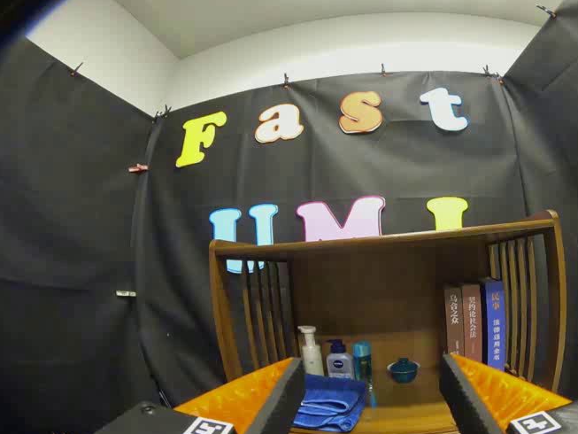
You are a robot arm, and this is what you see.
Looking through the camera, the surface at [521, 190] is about 1.19 m away.
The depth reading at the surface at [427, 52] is 1.77 m.
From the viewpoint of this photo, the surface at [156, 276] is 1.62 m away.
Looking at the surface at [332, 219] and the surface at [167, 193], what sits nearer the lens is the surface at [332, 219].
